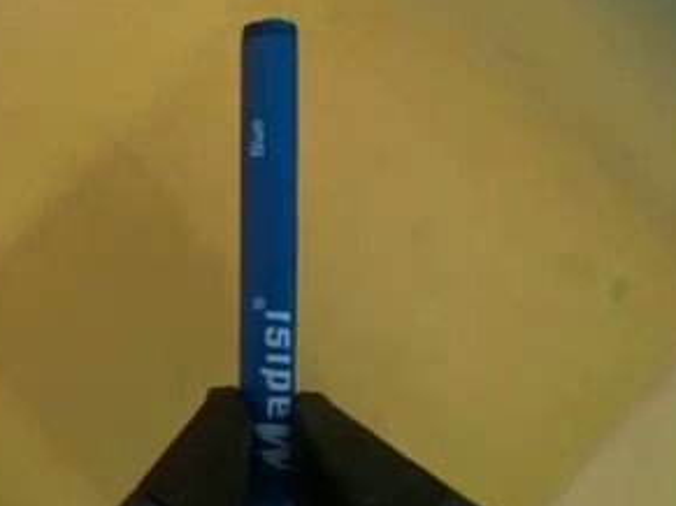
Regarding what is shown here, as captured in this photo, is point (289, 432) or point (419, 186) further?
point (419, 186)

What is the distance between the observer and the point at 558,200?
15.2 cm

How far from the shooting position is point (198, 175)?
0.453ft

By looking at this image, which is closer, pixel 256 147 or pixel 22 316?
pixel 256 147

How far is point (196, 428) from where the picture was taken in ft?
0.286

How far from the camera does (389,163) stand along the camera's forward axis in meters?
0.146

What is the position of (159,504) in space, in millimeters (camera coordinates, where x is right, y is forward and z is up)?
(-16, 67, -23)

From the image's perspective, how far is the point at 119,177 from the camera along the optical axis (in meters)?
0.135

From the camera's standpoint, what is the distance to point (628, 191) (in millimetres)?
155

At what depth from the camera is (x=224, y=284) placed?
0.137 m

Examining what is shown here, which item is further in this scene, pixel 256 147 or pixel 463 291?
pixel 463 291

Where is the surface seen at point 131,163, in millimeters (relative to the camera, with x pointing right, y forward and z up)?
(-38, 136, 17)

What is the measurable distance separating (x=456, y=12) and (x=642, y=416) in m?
0.083

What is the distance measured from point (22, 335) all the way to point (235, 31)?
0.069 metres

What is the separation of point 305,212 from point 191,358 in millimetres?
34

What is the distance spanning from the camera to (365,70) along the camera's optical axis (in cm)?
14.7

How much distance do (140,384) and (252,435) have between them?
0.157 feet

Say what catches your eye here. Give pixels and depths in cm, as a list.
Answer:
- blue crayon (263, 300): 9.6 cm
